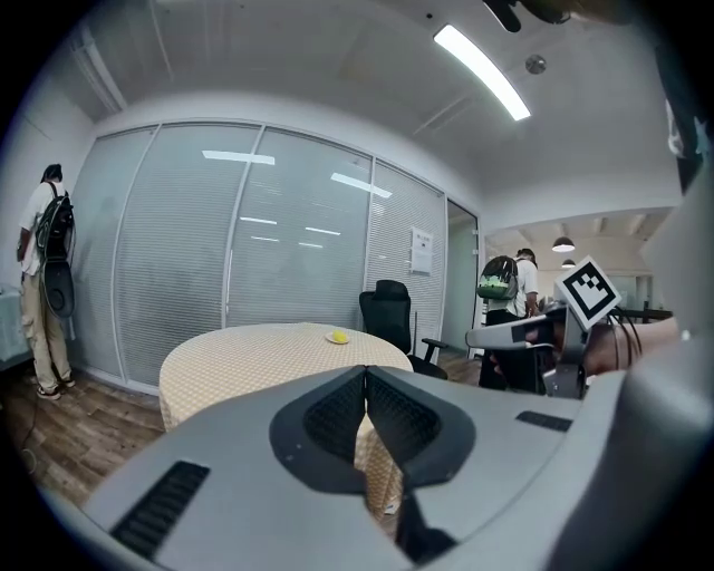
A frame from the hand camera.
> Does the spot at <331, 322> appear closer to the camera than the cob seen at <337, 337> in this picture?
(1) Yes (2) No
2
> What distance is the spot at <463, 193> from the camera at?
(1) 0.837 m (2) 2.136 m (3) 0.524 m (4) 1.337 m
2
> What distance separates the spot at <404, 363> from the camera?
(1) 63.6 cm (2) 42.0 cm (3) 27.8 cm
1
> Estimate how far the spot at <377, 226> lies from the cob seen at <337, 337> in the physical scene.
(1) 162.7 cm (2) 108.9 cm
2
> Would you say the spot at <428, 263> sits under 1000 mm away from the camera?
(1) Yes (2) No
2
